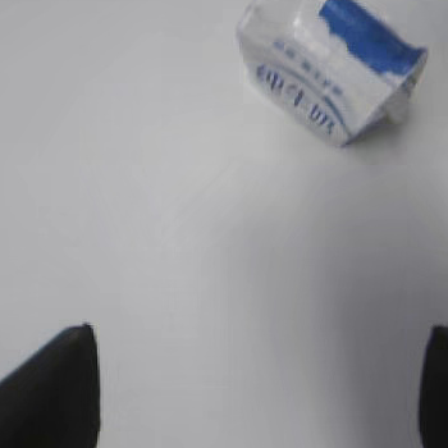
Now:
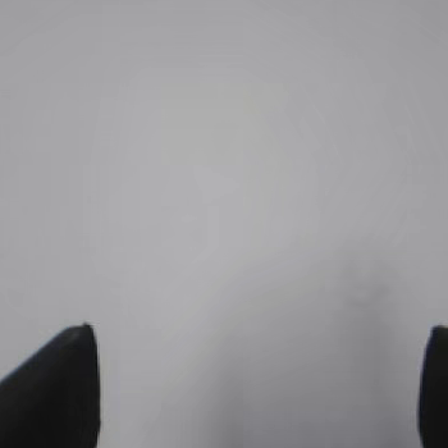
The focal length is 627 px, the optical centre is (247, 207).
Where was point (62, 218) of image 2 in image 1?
out of view
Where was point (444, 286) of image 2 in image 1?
out of view
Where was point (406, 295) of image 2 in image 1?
out of view
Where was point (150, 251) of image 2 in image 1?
out of view
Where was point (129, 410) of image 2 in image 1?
out of view
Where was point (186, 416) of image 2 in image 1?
out of view
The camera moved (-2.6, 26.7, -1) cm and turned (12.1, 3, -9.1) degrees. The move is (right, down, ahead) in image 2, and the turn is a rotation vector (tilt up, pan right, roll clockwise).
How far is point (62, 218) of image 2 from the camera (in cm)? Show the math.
In image 1: out of view, so can't triangulate
Depth ≈ 30.9 cm
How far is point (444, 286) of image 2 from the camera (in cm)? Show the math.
In image 1: out of view, so can't triangulate
Depth ≈ 29.7 cm
